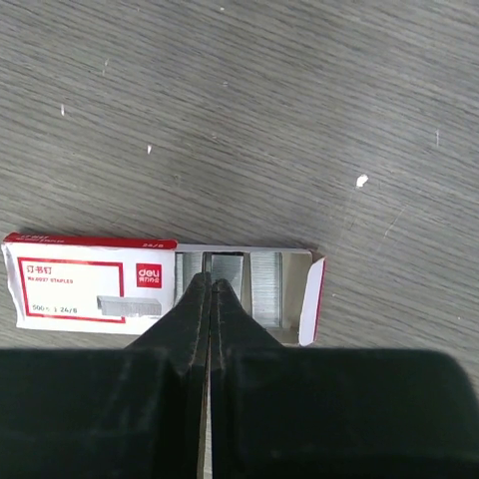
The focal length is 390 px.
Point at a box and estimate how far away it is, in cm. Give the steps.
Position in the image: (71, 283)
Opposite edges: (8, 279), (321, 297)
Size in pixels = √((321 - 8)² + (297 - 279)²) = 314 px
Physical size ≈ 12.6 cm
Depth = focal length × physical size / size in pixels = 390 × 12.6 / 314 = 15.6 cm
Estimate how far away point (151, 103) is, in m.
0.141
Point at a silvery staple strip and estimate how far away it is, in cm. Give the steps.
Position in the image: (111, 304)
Opposite edges: (97, 305), (160, 308)
Size in pixels = √((160 - 97)² + (308 - 305)²) = 63 px
Physical size ≈ 2.6 cm
Depth = focal length × physical size / size in pixels = 390 × 2.6 / 63 = 16.1 cm
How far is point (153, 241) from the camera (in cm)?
15.5
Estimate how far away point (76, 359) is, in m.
0.034
